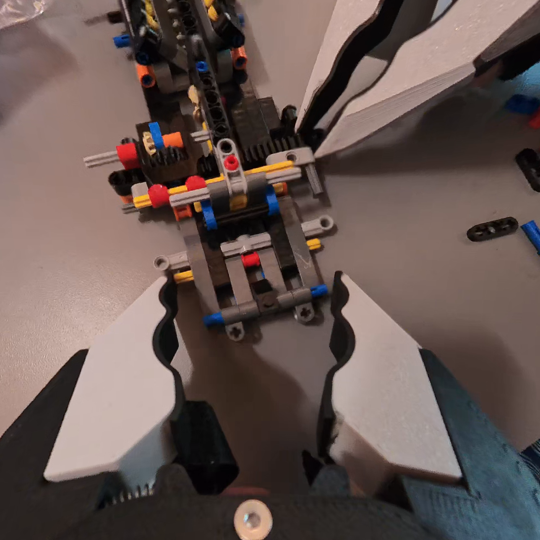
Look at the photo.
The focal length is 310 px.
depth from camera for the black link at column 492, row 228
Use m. 0.163 m.
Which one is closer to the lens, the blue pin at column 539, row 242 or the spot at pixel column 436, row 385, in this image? The spot at pixel column 436, row 385.
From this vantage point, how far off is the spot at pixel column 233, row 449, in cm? 12.9 cm.
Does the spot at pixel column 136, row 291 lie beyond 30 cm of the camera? No.
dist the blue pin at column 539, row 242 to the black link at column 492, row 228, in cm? 2.2 cm.
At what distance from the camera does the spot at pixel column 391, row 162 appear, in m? 0.174 m.
